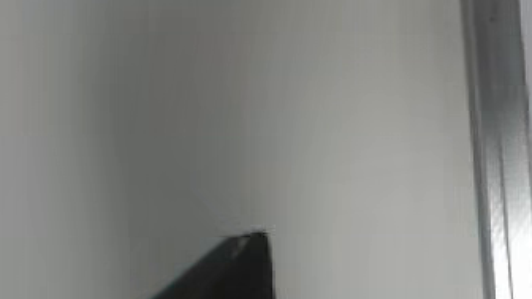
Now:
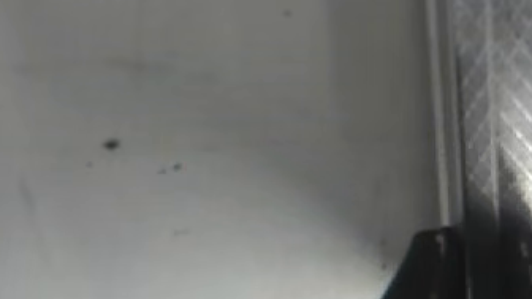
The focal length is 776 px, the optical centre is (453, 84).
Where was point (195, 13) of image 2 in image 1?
out of view
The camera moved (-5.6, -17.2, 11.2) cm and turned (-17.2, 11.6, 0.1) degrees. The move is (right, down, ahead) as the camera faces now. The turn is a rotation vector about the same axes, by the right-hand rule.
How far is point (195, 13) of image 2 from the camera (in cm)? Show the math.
Match in image 1: out of view, so can't triangulate
Estimated depth ≈ 10.8 cm
